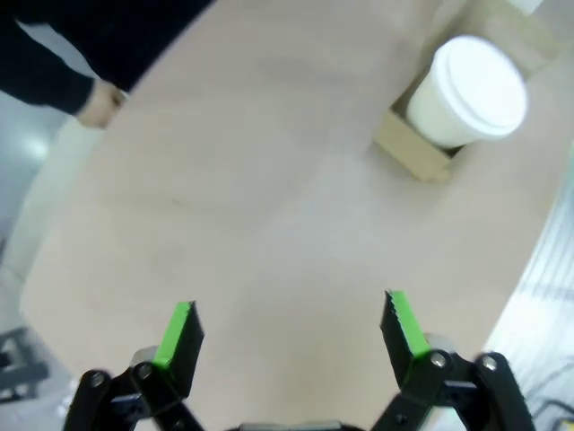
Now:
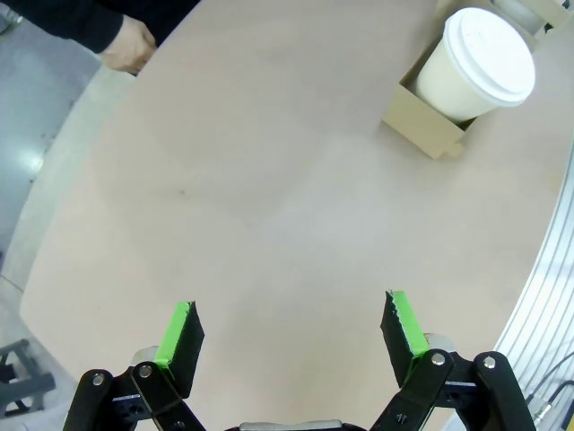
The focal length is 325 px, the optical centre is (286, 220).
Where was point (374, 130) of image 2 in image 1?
[365, 150]
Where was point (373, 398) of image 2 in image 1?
[350, 406]
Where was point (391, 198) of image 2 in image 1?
[377, 218]
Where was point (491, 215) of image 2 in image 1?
[476, 238]
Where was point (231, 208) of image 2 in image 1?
[224, 220]
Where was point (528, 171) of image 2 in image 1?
[517, 195]
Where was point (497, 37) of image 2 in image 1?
[486, 69]
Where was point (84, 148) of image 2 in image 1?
[89, 143]
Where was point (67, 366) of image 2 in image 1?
[63, 359]
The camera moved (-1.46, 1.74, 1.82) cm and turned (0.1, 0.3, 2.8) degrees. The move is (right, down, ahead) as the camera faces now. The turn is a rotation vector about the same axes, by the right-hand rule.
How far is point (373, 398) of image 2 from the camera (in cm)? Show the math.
Match in image 1: (350, 406)
Lens distortion: too large to triangulate
Estimated depth: about 34.0 cm
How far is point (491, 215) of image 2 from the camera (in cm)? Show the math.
Match in image 1: (476, 238)
Lens distortion: too large to triangulate
Estimated depth: about 35.4 cm
